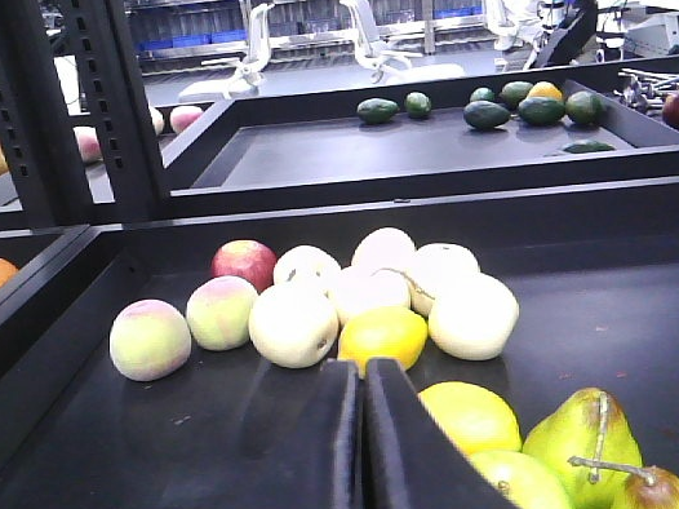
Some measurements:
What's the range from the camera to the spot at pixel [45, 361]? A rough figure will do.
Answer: About 637 mm
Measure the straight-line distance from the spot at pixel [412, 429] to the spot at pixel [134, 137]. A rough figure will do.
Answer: About 827 mm
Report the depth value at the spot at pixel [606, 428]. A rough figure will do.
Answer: About 399 mm
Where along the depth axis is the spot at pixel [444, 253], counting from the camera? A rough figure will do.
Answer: About 669 mm
